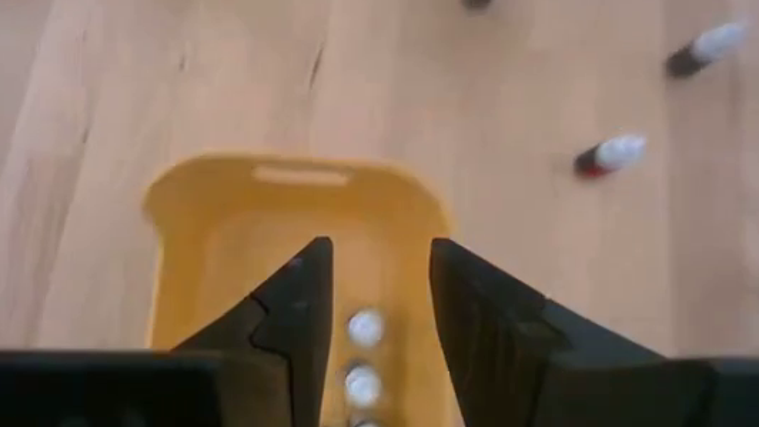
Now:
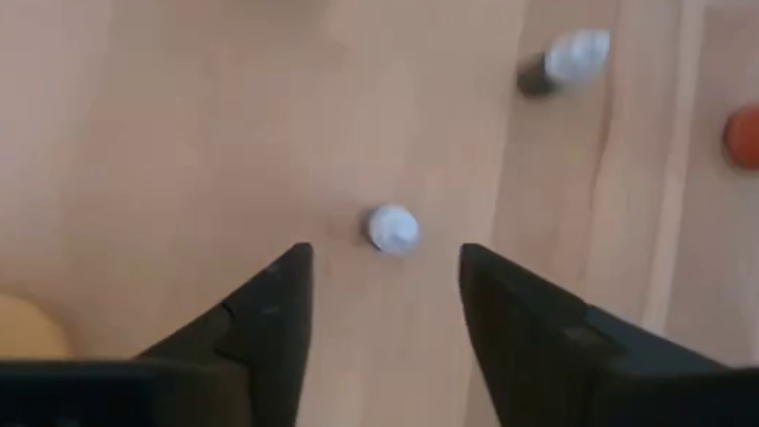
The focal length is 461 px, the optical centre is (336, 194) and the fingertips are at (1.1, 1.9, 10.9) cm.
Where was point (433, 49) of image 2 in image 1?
[603, 51]
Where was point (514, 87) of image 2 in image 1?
[664, 73]
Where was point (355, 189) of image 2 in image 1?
[566, 142]
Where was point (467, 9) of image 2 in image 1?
[621, 25]
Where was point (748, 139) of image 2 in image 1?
out of view
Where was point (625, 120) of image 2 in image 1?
[749, 93]
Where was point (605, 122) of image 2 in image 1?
[734, 93]
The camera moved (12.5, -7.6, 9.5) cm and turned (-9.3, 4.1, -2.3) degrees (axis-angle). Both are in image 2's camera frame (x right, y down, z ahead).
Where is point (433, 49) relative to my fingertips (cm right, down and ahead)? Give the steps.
In image 1: (603, 51)
Lens distortion: small
With the camera's turn undone = (603, 51) rotated by (9.3, -4.1, 2.3) degrees = (583, -18)
Disparity in x = 583 - 433 = 150 px
Pixels from centre = 583 - 336 = 247 px
Depth = (focal length * move right - pixels from centre * move ahead) / disparity = (461 * 12.5 - 247 * 9.5) / 150 = (5762.5 - 2346.5) / 150 = 3416 / 150 = 22.8 cm
Right of the camera = (x - centre x) * depth / focal length = (433 - 336) * 22.8 / 461 = 4.8 cm
Down from the camera = (y - centre y) * depth / focal length = (49 - 194) * 22.8 / 461 = -7.2 cm
Offset = (right, down, depth) - fingertips = (4.8, -7.2, 22.8) - (1.1, 1.9, 10.9) = (3.7, -9.1, 11.9) cm
Would closing now pinch that exact spot? no
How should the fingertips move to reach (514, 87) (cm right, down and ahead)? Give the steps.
In image 1: (664, 73)
Lens distortion: small
With the camera's turn undone = (664, 73) rotated by (9.3, -4.1, 2.3) degrees = (639, 10)
Disparity in x = 639 - 514 = 125 px
Pixels from centre = 639 - 336 = 303 px
Depth = (focal length * move right - pixels from centre * move ahead) / disparity = (461 * 12.5 - 303 * 9.5) / 125 = (5762.5 - 2878.5) / 125 = 2884 / 125 = 23.1 cm
Right of the camera = (x - centre x) * depth / focal length = (514 - 336) * 23.1 / 461 = 8.9 cm
Down from the camera = (y - centre y) * depth / focal length = (87 - 194) * 23.1 / 461 = -5.4 cm
Offset = (right, down, depth) - fingertips = (8.9, -5.4, 23.1) - (1.1, 1.9, 10.9) = (7.8, -7.3, 12.2) cm
Would closing now pinch that exact spot? no
